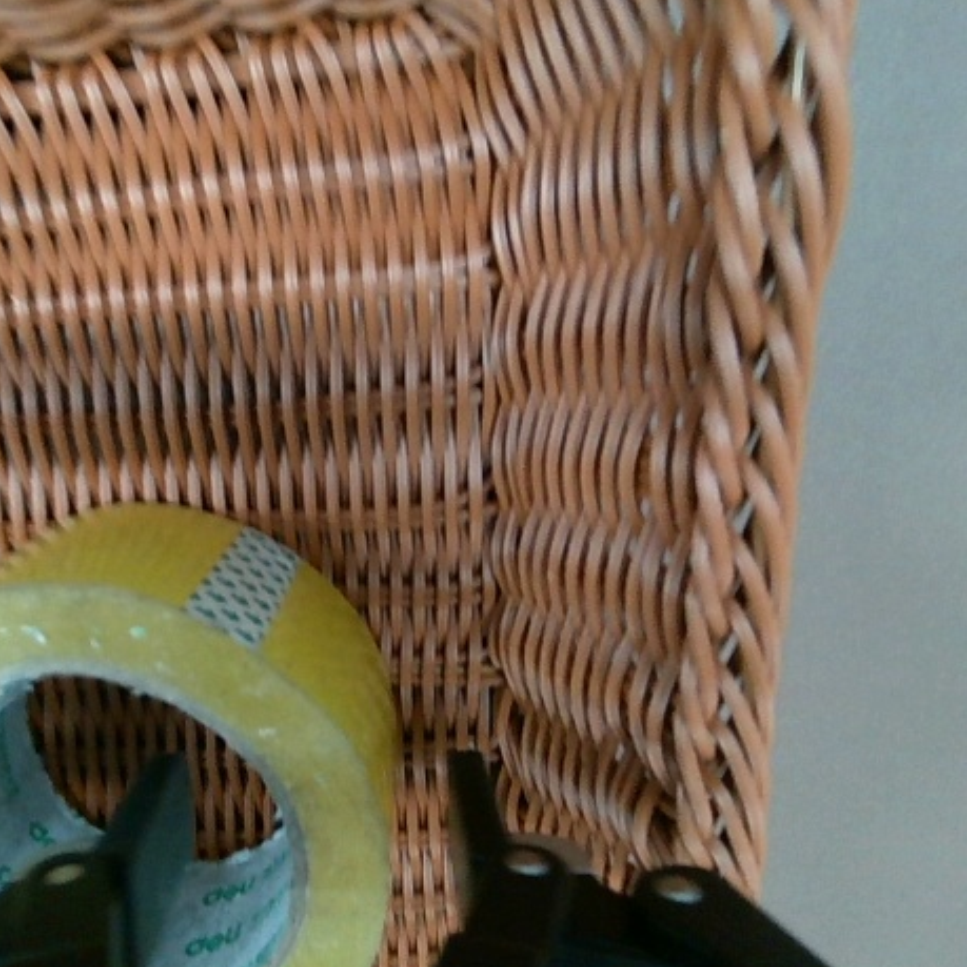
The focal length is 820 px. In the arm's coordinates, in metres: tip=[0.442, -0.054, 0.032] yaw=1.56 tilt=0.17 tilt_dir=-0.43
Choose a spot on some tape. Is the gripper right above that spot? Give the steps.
Tape: at (175, 603)
Where the gripper would land: (316, 793)
Error right in the picture ≈ -0.021 m
Error up in the picture ≈ 0.047 m
Picture right, in the arm's axes = (cos(yaw), sin(yaw)) = (cos(1.56), sin(1.56)) = (0.011, 1.000)
Picture up, in the arm's axes = (-sin(yaw), cos(yaw)) = (-1.000, 0.011)
Move = error right × picture right + error up × picture up = -0.021 × (0.011, 1.000) + 0.047 × (-1.000, 0.011) = (-0.047, -0.020) m
New position = tip + move = (0.442, -0.054) + (-0.047, -0.020) = (0.395, -0.074) m
Length of the move = √((-0.047)² + (-0.020)²) = 0.051 m
Lined up (within 0.02 m)? 0.051 ≥ 0.02, so no
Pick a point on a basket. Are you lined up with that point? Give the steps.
Basket: at (428, 283)
Where the gripper would land: (316, 793)
Error right in the picture ≈ 0.022 m
Error up in the picture ≈ 0.098 m
Picture right, in the arm's axes = (cos(yaw), sin(yaw)) = (cos(1.56), sin(1.56)) = (0.011, 1.000)
Picture up, in the arm's axes = (-sin(yaw), cos(yaw)) = (-1.000, 0.011)
Move = error right × picture right + error up × picture up = 0.022 × (0.011, 1.000) + 0.098 × (-1.000, 0.011) = (-0.098, 0.023) m
New position = tip + move = (0.442, -0.054) + (-0.098, 0.023) = (0.344, -0.031) m
Length of the move = √((-0.098)² + 0.023²) = 0.101 m
Lined up (within 0.02 m)? 0.101 ≥ 0.02, so no
